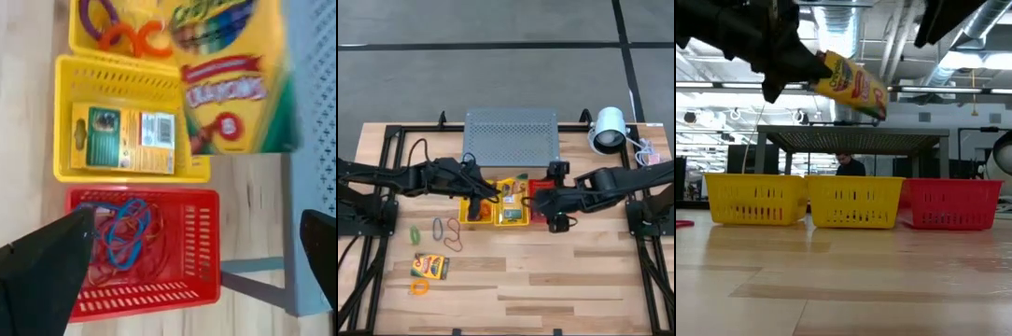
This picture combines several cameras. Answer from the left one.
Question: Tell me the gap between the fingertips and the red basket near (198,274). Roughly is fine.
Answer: ~239 millimetres.

